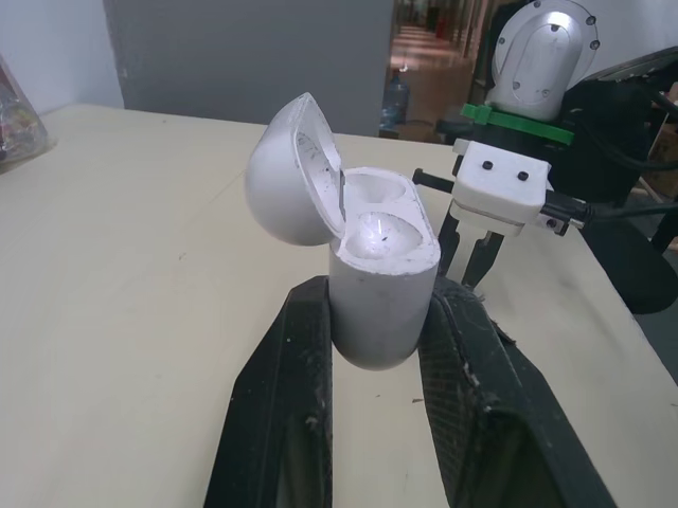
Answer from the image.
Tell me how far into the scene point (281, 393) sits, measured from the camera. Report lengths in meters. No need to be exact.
around 0.06 m
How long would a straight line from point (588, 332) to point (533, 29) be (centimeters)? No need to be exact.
around 21 cm
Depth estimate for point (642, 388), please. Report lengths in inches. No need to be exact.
around 10 in
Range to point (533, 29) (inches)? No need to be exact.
around 10 in
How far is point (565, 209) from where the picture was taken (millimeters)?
around 235 mm
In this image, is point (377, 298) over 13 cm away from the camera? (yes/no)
no
